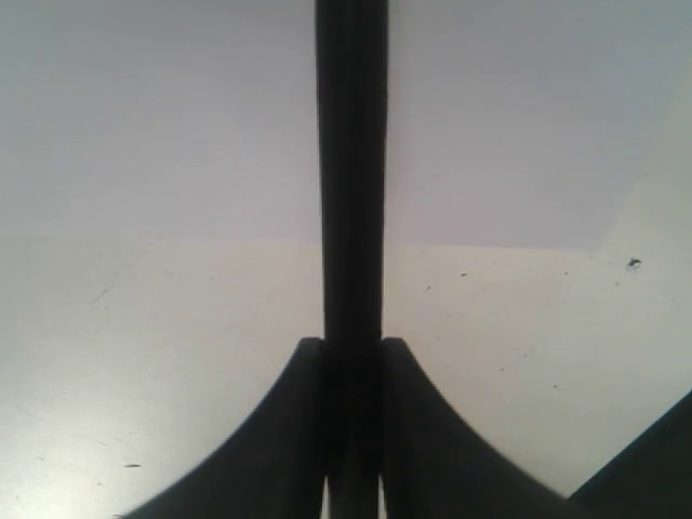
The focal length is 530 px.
Tell me the distance between the camera and the surface at (294, 172). Answer in centimetres. Tell me briefly.
15.1 cm, roughly.
what depth is the surface at (196, 244) at
Answer in centimetres. Tell me briefly.
About 16.3 cm from the camera.
Hey, which is nearer the camera, the surface at (245, 101) or the surface at (576, 245)? Answer in a sentence.
The surface at (245, 101) is the nearer one.
How far away from the viewer does the surface at (215, 186) sit? Answer in centimetres. Tell me briefly.
Depth: 15.2 cm.
For this image, determine the depth of the surface at (315, 198). Answer in centimetres. Answer in a sentence.
The surface at (315, 198) sits about 15.7 cm away.
dist the surface at (24, 380) to the surface at (215, 186)? Answer in centimetres. Tell me briefly.
Roughly 10.7 cm in a straight line.
